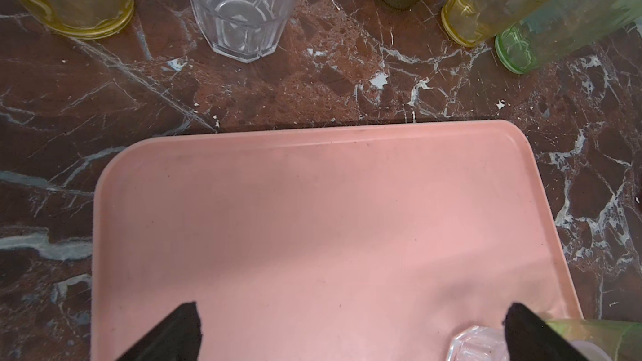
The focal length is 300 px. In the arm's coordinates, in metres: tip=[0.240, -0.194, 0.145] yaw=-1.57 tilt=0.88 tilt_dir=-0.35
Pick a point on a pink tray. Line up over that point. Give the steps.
Pink tray: at (343, 242)
Going straight down, the gripper lands at: (277, 293)
Error right in the image: about 0.048 m
Error up in the image: about 0.032 m
Image right, in the arm's axes = (cos(yaw), sin(yaw)) = (cos(-1.57), sin(-1.57)) = (0.001, -1.000)
Image up, in the arm's axes = (-sin(yaw), cos(yaw)) = (1.000, 0.001)
Move = error right * image right + error up * image up = 0.048 * (0.001, -1.000) + 0.032 * (1.000, 0.001) = (0.032, -0.048) m
Goal = tip + move = (0.240, -0.194) + (0.032, -0.048) = (0.272, -0.242) m
Length of the move = sqrt(0.032^2 + (-0.048)^2) = 0.058 m
Lined up before moving (within 0.02 m)? 0.058 >= 0.02, so no
